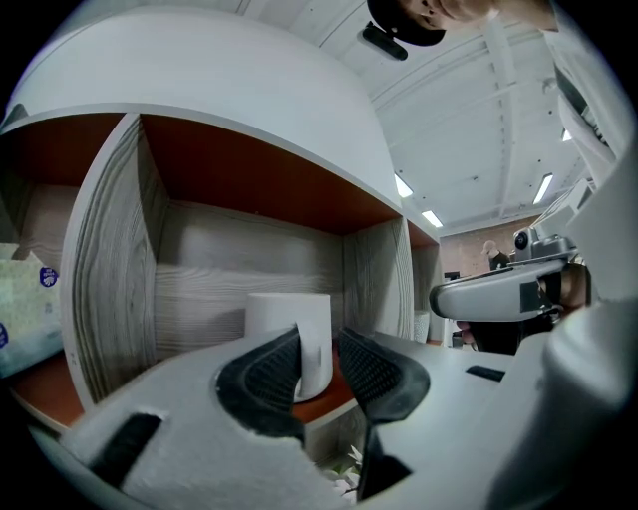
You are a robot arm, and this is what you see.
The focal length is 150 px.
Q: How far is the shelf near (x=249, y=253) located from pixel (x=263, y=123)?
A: 27.1 centimetres
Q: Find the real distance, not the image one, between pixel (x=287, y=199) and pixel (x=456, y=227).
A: 543.3 centimetres
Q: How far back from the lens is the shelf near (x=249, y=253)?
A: 19.8 centimetres
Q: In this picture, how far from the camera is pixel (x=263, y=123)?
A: 23.8 centimetres
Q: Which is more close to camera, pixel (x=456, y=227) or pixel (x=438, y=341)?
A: pixel (x=438, y=341)
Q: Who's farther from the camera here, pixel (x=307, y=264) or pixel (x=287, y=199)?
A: pixel (x=307, y=264)
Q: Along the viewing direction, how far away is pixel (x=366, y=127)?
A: 52.4 centimetres
